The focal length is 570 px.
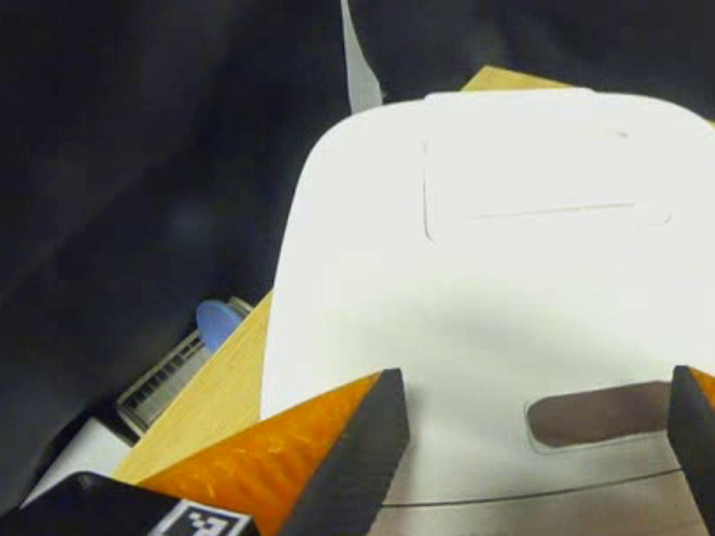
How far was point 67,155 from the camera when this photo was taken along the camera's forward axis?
0.606 metres

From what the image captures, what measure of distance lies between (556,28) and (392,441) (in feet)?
2.106

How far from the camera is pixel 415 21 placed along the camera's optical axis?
0.757 m

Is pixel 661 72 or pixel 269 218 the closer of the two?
pixel 661 72

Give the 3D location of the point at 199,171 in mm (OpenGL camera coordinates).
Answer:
(-239, 147, -802)

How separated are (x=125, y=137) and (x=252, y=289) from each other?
0.453 m

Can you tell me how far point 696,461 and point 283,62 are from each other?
32.25 inches

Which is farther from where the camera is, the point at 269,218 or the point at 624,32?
the point at 269,218

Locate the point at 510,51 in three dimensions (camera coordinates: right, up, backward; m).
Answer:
(0.200, 0.334, -0.691)

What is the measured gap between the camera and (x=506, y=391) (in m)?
0.195

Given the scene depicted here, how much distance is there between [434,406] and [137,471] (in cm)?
27.1

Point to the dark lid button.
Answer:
(598, 413)

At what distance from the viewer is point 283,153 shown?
3.032 ft

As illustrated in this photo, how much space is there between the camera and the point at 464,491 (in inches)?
6.81

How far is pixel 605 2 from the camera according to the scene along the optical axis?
53.4cm

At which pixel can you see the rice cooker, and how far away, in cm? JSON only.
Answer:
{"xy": [552, 259], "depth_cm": 22.8}

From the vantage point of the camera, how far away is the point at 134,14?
57.0cm

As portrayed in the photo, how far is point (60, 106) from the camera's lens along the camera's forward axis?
1.850ft
